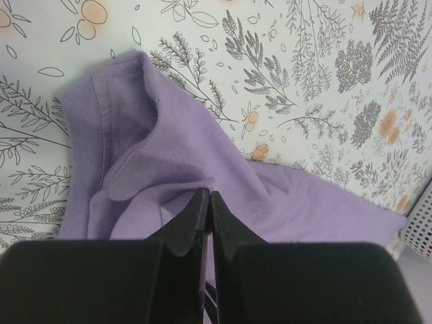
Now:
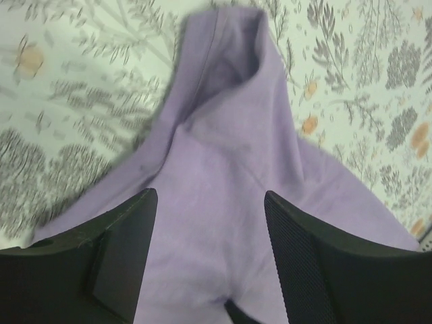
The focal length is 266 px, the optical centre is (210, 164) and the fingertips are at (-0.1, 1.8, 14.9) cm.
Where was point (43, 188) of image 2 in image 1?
out of view
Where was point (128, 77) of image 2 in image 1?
[28, 175]
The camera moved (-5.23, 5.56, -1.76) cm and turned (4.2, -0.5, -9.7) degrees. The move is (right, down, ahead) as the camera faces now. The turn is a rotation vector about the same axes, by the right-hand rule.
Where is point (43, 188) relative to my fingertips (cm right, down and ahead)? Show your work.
In image 1: out of view, so can't triangulate
Estimated depth ~ 17.5 cm
Right of the camera ~ -11.2 cm
Down from the camera ~ 1.6 cm
From the fingertips = (right, down, depth) - fingertips = (-11.2, 1.6, 17.5) - (-0.1, 1.8, 14.9) = (-11.1, -0.2, 2.6) cm
Between the fingers? no
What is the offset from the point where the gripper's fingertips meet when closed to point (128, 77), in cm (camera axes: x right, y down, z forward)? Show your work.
In image 1: (28, 175)
Lens distortion: small
Without the rotation = (28, 175) rotated by (-4.2, 0.5, 9.7) degrees = (30, 164)
Disparity in x = 30 - 128 = -98 px
Pixels from centre = 30 - 210 = -180 px
Depth = (focal length * move right - pixels from centre * move ahead) / disparity = (266 * (-5.23) - (-180) * (-1.76)) / (-98) = (-1391.18 - 316.8) / (-98) = -1707.98 / (-98) = 17.4 cm
Right of the camera = (x - centre x) * depth / focal length = (128 - 210) * 17.4 / 266 = -5.4 cm
Down from the camera = (y - centre y) * depth / focal length = (77 - 164) * 17.4 / 266 = -5.7 cm
From the fingertips = (right, down, depth) - fingertips = (-5.4, -5.7, 17.4) - (-0.1, 1.8, 14.9) = (-5.3, -7.5, 2.5) cm
Between the fingers? no
